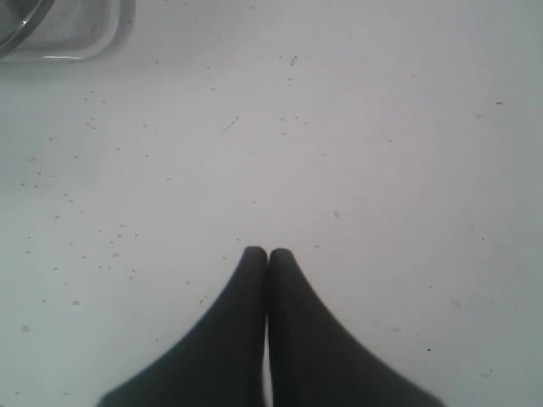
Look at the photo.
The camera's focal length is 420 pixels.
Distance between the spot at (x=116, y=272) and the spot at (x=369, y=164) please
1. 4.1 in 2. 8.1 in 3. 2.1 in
2
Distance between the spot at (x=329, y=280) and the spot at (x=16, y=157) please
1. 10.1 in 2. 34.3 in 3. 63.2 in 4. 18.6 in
1
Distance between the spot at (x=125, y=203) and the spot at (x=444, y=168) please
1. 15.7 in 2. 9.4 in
2
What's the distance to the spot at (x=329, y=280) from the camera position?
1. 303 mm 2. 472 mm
1
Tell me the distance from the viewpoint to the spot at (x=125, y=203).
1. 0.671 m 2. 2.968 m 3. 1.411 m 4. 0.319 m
4
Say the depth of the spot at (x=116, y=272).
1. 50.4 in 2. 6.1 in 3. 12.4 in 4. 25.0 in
3
